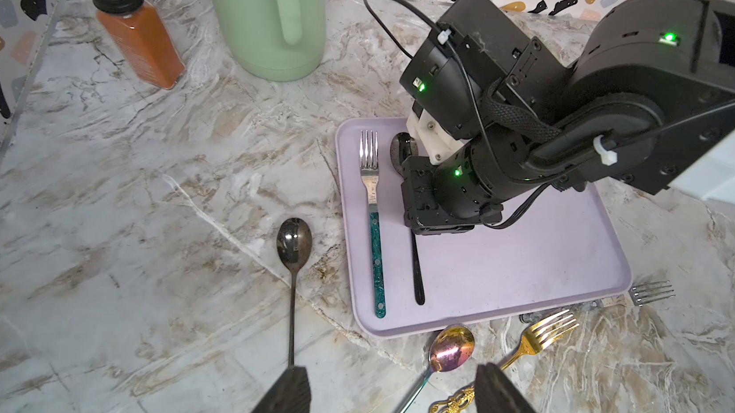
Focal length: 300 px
how far forward must the claw go to be level with the lilac tray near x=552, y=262
In inches, please. 10.1 in.
What's the sideways correction so the jaws line up with the lilac tray? In inches, please. Right by 8.1 in.
Quick sanity check: is the teal-handled fork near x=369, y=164 closer than 7 in to the end effector tips? No.
